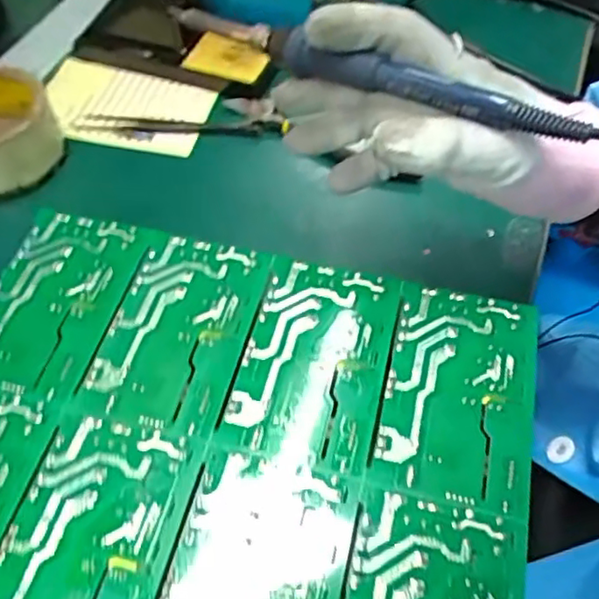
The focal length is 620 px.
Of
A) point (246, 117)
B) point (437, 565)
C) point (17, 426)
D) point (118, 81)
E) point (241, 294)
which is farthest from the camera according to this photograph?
point (118, 81)

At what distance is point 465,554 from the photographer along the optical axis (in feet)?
0.817

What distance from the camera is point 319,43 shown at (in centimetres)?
27.2

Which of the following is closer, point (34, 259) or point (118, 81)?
point (34, 259)

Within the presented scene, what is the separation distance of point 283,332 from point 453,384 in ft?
0.280

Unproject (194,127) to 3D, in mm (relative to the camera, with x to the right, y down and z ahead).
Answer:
(-76, -124, 446)

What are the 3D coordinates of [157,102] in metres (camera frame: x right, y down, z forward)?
(-0.114, -0.157, 0.494)

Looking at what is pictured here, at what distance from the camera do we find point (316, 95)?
0.973ft

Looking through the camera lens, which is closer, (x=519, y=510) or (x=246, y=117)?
(x=519, y=510)

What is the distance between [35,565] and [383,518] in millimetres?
142

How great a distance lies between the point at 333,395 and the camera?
289mm

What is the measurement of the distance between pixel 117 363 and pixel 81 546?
0.084 m

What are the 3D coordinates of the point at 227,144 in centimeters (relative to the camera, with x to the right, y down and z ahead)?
(-5.2, -11.1, 44.3)

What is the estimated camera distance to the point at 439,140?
0.838 feet

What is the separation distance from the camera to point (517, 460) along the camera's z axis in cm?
27.1

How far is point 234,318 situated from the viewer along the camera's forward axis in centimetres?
31.3

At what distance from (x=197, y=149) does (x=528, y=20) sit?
1.036 ft

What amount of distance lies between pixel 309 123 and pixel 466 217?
0.133m

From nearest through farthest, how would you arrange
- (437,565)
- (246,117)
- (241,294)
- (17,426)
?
1. (437,565)
2. (17,426)
3. (241,294)
4. (246,117)

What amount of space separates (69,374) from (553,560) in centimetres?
28.6

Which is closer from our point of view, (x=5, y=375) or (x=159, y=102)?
(x=5, y=375)

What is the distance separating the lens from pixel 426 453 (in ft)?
0.892

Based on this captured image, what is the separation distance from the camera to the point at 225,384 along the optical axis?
293 mm
